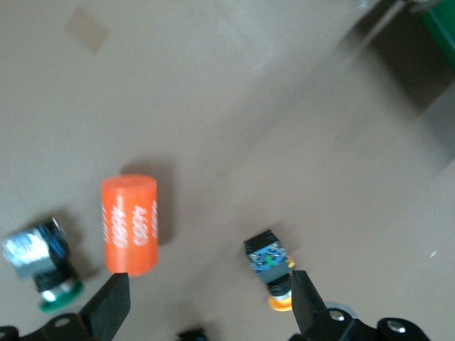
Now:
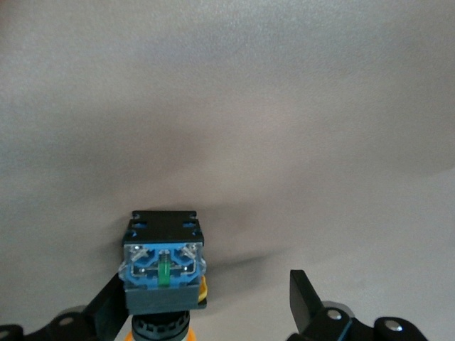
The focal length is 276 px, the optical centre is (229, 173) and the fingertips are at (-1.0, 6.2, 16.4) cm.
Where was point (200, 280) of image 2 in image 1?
[286, 257]
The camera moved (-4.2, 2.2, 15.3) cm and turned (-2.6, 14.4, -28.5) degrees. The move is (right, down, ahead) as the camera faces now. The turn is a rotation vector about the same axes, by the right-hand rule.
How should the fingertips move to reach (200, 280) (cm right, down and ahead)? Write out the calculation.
Match in image 1: (286, 257)
Lens distortion: small
Corrected for the turn = (286, 257) rotated by (2.6, -14.4, 28.5) degrees = (175, 244)
Parallax in y = 244 − 280 = -36 px
Pixels from centre = 244 − 173 = 71 px
Depth = (focal length × move down − pixels from centre × move ahead) ÷ parallax = (276 × 2.2 − 71 × 15.3) ÷ (-36) = (607.2 − 1086.3) ÷ (-36) = -479.1 ÷ (-36) = 13.3 cm
Right of the camera = (x − centre x) × depth ÷ focal length = (200 − 229) × 13.3 ÷ 276 = -1.4 cm
Down from the camera = (y − centre y) × depth ÷ focal length = (280 − 173) × 13.3 ÷ 276 = 5.2 cm
Offset = (right, down, depth) − fingertips = (-1.4, 5.2, 13.3) − (-1.0, 6.2, 16.4) = (-0.4, -1.0, -3.1) cm
Between the fingers? maybe
